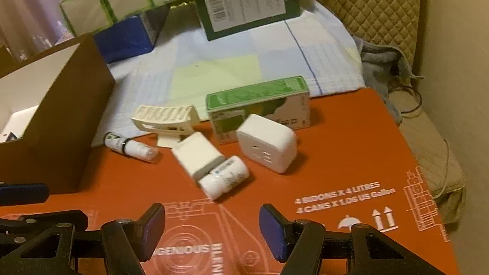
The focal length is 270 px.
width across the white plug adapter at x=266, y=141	66 millimetres.
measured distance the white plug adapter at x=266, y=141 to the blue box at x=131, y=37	397 millimetres.
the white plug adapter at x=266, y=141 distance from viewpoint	256 millimetres.
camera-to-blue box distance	507 millimetres.
